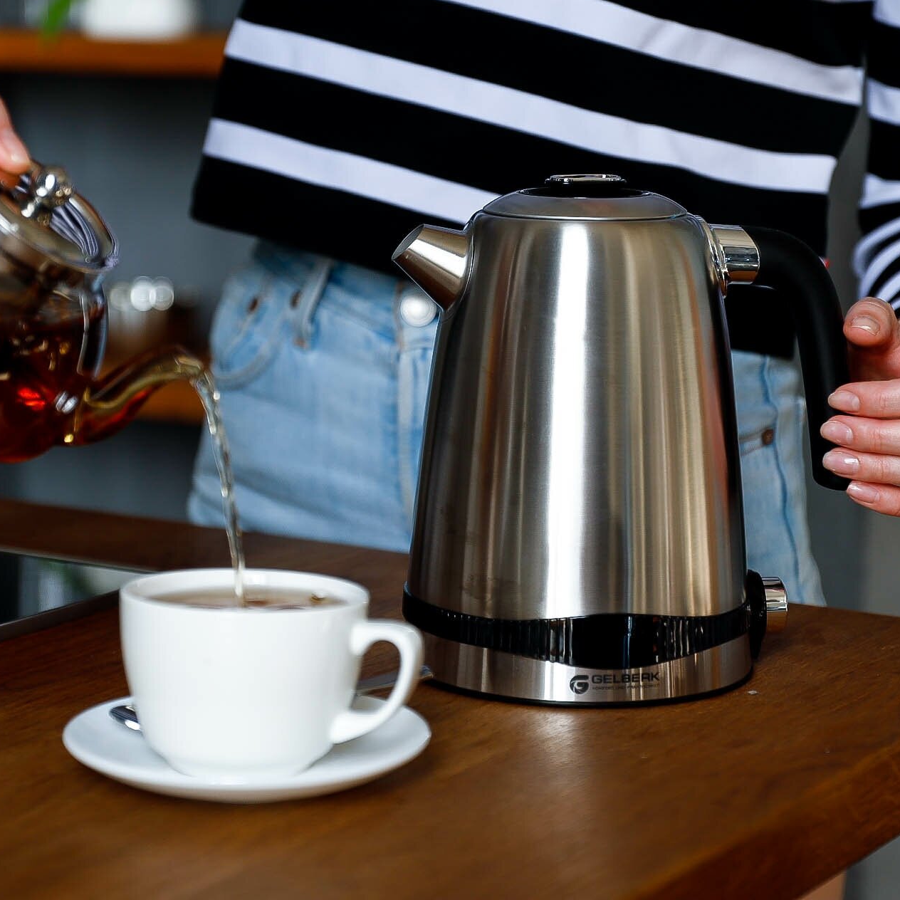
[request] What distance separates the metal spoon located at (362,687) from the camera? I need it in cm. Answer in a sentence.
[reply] The range from the camera to the metal spoon located at (362,687) is 103.2 cm.
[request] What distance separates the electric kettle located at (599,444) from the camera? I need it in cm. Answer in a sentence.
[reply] The range from the camera to the electric kettle located at (599,444) is 106.1 cm.
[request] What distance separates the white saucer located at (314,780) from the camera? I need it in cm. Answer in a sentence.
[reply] The range from the camera to the white saucer located at (314,780) is 93.4 cm.
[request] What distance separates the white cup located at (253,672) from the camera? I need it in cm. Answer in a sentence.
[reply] The range from the camera to the white cup located at (253,672) is 92.8 cm.
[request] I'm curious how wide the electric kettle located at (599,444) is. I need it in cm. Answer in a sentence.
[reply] The span of the electric kettle located at (599,444) from edge to edge is 23.0 cm.
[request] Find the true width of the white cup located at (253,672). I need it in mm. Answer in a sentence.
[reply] A gripper closing on the white cup located at (253,672) needs an opening of about 112 mm.
